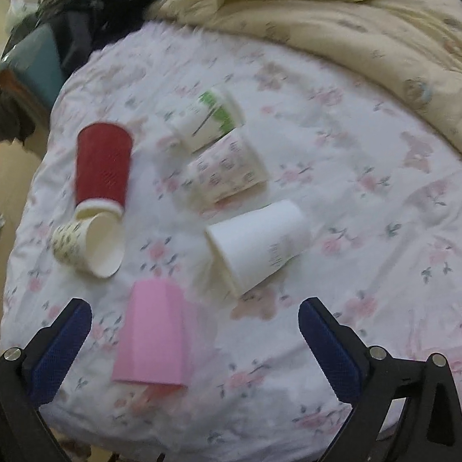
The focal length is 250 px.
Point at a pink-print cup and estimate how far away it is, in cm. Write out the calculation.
Position in the image: (230, 165)
Endpoints: (194, 187), (256, 151)
Size in pixels = √((256 − 194)² + (187 − 151)²) = 72 px
True size ≈ 7.2 cm
Distance = focal length × true size ÷ size in pixels = 250 × 7.2 ÷ 72 = 25.0 cm
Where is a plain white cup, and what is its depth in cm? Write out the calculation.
Position in the image: (251, 245)
Endpoints: (249, 211), (274, 272)
Size in pixels = √((274 − 249)² + (272 − 211)²) = 66 px
True size ≈ 5.5 cm
Distance = focal length × true size ÷ size in pixels = 250 × 5.5 ÷ 66 = 20.8 cm
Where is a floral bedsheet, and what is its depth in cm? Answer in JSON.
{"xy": [397, 217], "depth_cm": 20.4}
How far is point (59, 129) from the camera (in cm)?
44.3
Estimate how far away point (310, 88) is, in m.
0.308
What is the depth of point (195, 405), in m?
0.184
